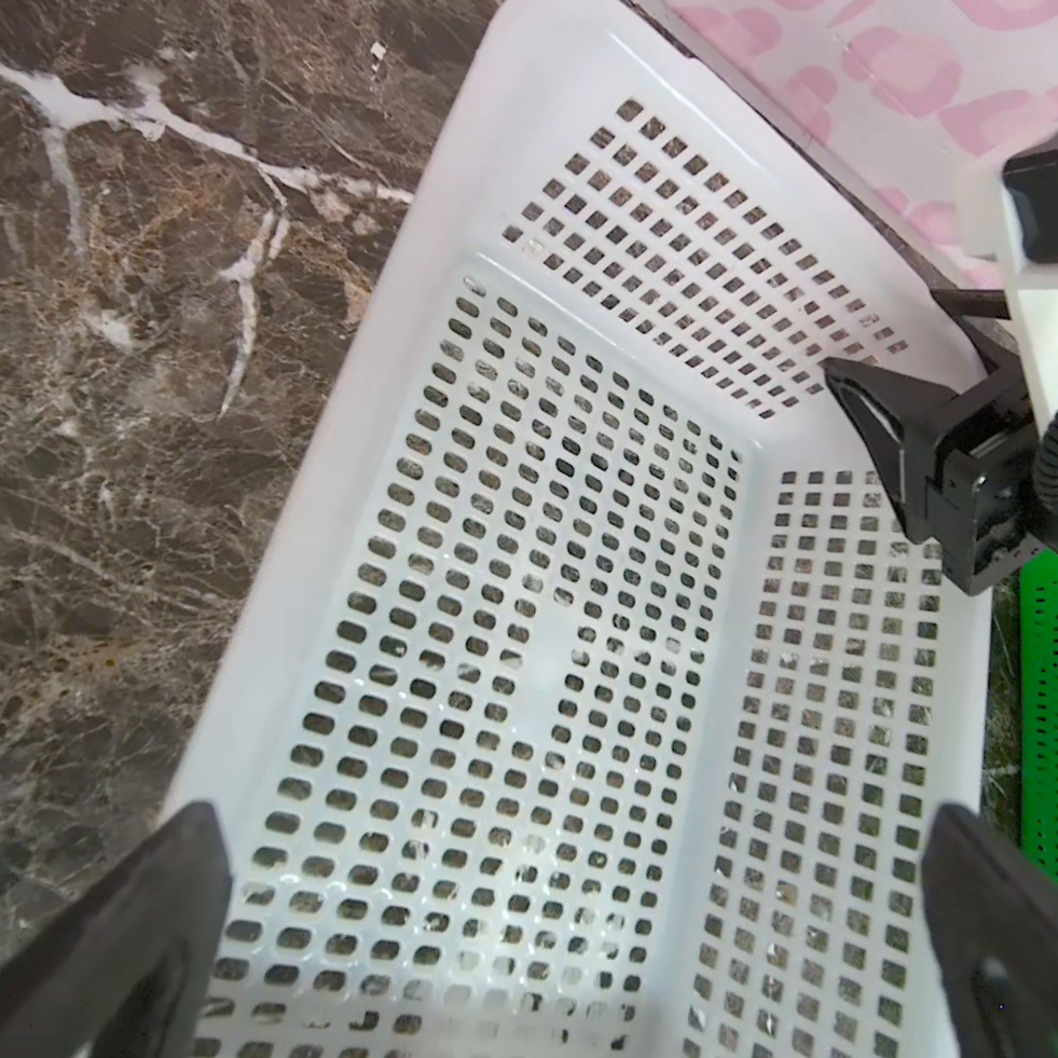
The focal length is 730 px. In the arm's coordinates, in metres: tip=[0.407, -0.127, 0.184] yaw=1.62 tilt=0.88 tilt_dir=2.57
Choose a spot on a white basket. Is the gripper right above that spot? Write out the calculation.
White basket: at (590, 736)
Going straight down, the gripper lands at: (244, 701)
Offset right in the picture ≈ 0.133 m
Offset up in the picture ≈ -0.023 m
Picture right, in the arm's axes = (cos(yaw), sin(yaw)) = (cos(1.62), sin(1.62)) = (-0.049, 0.999)
Picture up, in the arm's axes = (-sin(yaw), cos(yaw)) = (-0.999, -0.049)
Move = offset right * picture right + offset up * picture up = 0.133 * (-0.049, 0.999) + (-0.023) * (-0.999, -0.049) = (0.016, 0.134) m
Target = tip + move = (0.407, -0.127) + (0.016, 0.134) = (0.423, 0.007) m
Distance to move = sqrt(0.016^2 + 0.134^2) = 0.135 m
Lined up (within 0.02 m)? 0.135 >= 0.02, so no
